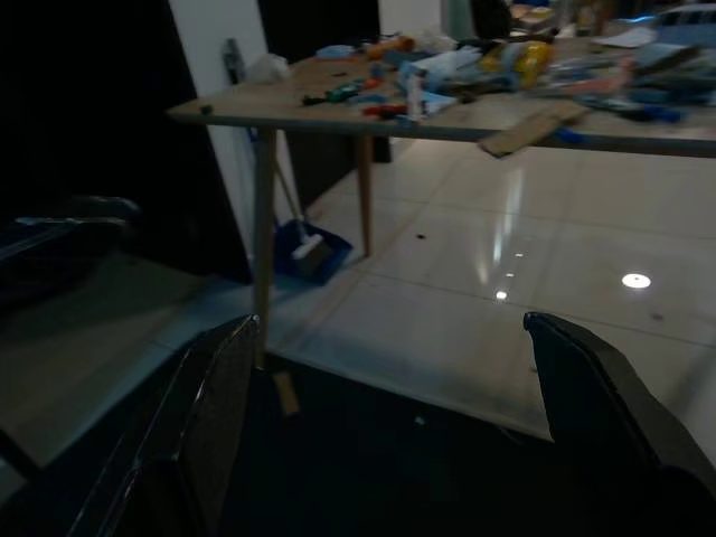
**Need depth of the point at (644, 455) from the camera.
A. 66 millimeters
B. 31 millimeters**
A.

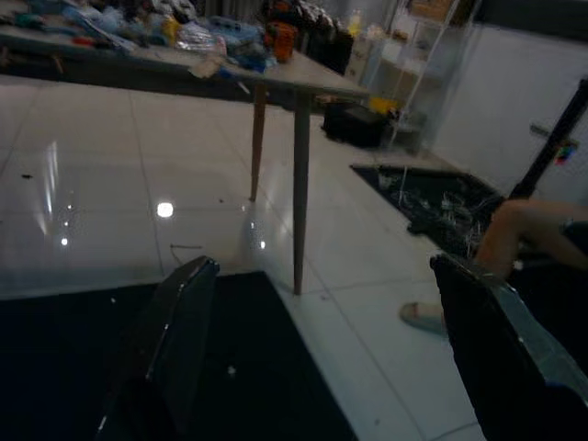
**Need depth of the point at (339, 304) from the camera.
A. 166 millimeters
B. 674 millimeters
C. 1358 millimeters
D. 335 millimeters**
C.

